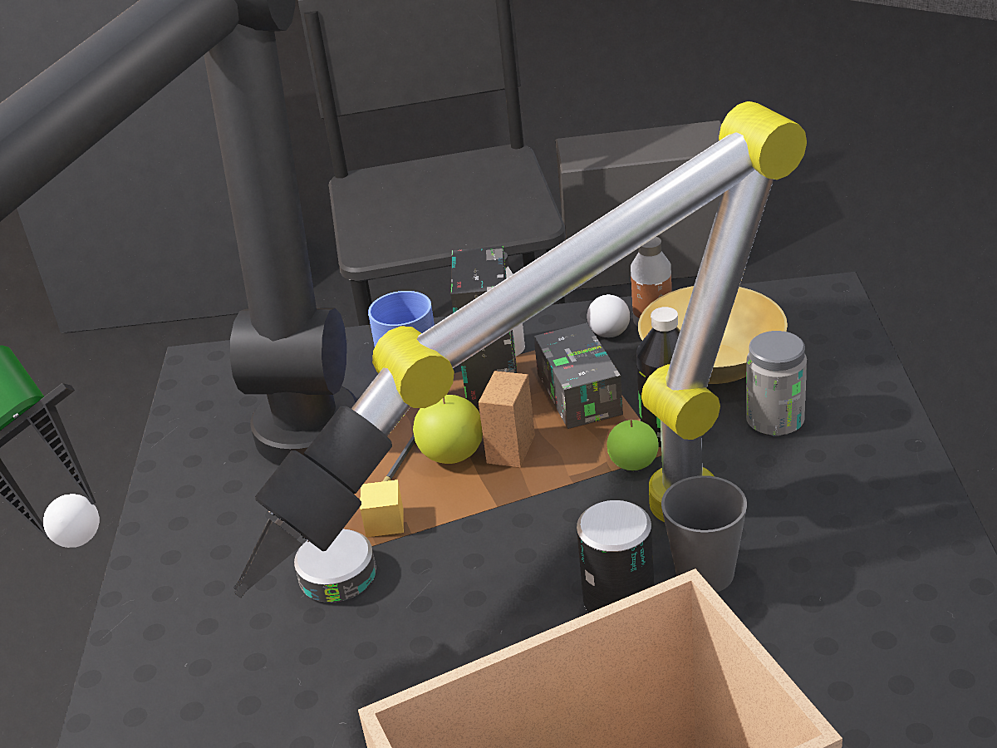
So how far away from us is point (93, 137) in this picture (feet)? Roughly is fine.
4 feet.
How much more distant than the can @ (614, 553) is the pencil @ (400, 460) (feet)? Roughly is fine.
1 foot.
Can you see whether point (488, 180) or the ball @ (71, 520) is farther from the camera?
Point (488, 180).
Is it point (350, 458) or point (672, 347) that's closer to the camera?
Point (350, 458).
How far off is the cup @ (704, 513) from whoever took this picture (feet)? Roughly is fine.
5 feet.
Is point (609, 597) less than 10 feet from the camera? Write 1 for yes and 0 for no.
1
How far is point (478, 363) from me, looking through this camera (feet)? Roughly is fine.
5 feet.
